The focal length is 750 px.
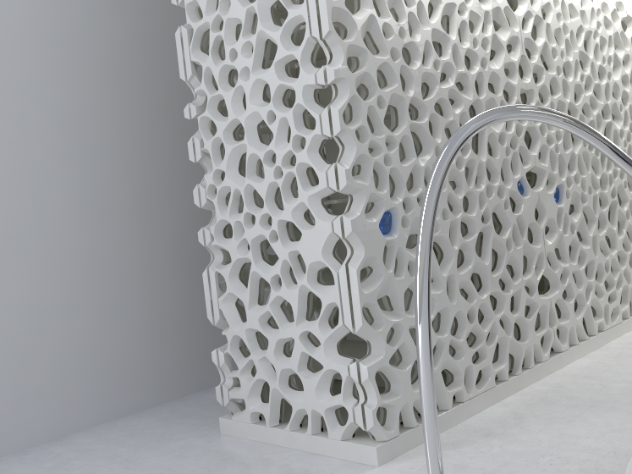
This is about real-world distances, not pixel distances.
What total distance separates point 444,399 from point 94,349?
2.45 metres

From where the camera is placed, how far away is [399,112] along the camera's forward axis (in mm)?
4189

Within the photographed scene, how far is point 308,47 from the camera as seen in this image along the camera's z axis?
387 centimetres

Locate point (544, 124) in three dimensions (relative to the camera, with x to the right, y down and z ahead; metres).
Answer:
(1.64, -0.81, 5.37)

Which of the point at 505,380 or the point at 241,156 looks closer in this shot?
the point at 241,156

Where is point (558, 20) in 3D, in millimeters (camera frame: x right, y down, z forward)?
(1862, -1658, 5689)

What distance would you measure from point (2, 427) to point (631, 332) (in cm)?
480

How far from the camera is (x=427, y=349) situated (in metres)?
2.76

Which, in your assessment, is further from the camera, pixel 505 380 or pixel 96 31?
pixel 96 31

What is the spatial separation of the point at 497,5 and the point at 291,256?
2291 millimetres

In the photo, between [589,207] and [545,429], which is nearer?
[545,429]

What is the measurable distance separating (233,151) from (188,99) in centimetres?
173

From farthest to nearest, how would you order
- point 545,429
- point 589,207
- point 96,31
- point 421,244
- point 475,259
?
1. point 589,207
2. point 96,31
3. point 475,259
4. point 545,429
5. point 421,244

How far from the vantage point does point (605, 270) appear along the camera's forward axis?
5975 millimetres

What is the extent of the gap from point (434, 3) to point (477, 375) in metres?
2.26

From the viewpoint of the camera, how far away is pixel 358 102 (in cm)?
389

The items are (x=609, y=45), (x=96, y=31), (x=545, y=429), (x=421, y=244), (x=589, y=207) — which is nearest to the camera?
(x=421, y=244)

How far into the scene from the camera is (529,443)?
3934 mm

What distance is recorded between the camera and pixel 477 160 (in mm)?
4680

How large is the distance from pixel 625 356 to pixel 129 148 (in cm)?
391

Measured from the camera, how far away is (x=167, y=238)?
5.70m

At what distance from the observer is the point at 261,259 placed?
14.2 ft

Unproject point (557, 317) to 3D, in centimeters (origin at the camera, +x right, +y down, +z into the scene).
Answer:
(180, 60, 560)
